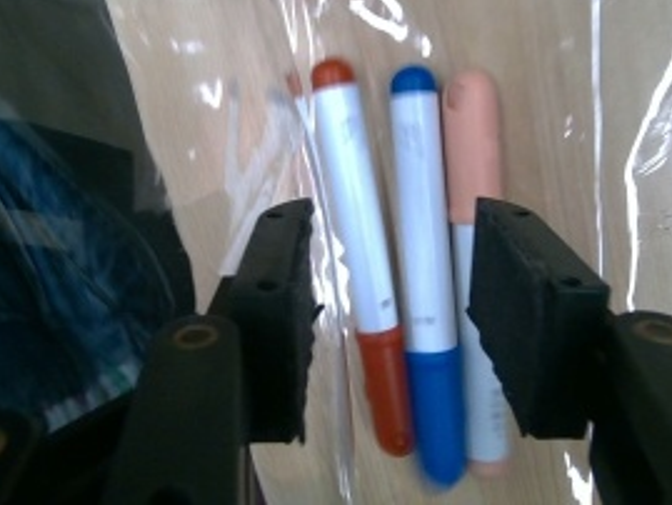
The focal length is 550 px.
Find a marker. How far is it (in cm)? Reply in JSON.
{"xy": [345, 151], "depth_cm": 17.2}
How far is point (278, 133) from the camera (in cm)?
18.9
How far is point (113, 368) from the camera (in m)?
0.241
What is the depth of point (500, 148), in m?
0.178
